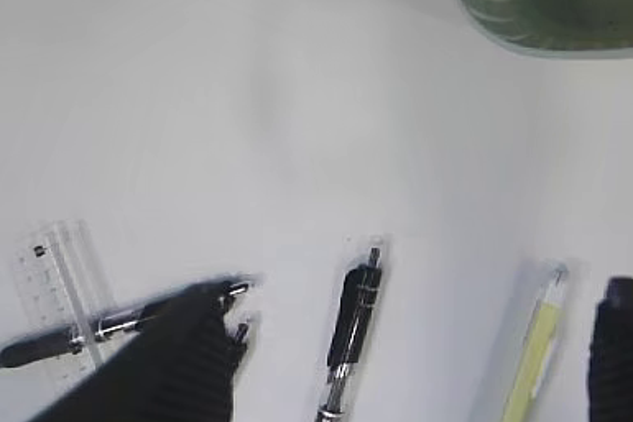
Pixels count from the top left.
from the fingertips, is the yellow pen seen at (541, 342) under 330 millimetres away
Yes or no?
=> yes
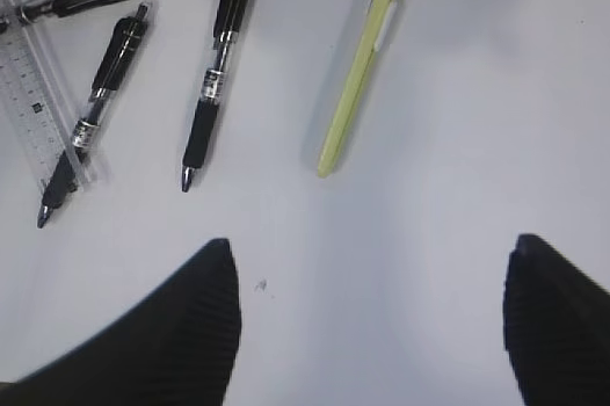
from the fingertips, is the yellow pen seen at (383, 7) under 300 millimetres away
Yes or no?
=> yes
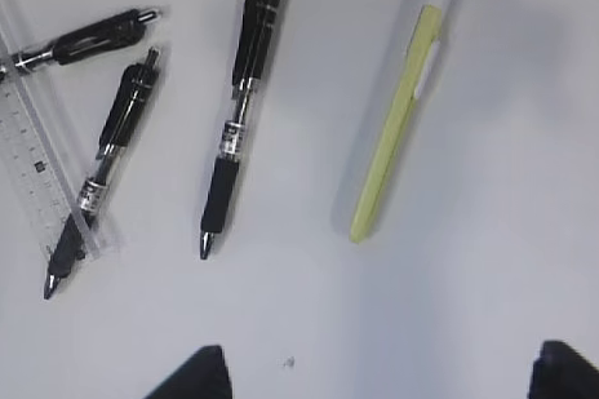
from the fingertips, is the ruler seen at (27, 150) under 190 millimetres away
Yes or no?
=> no
